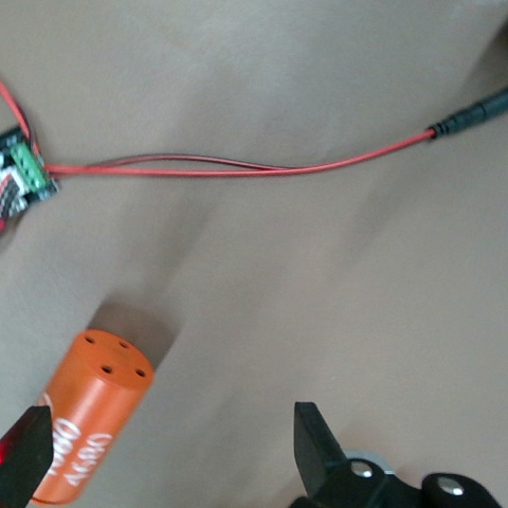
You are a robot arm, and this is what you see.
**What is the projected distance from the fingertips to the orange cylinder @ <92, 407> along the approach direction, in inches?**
1.0 in

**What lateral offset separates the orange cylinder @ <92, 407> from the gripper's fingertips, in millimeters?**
left: 40 mm

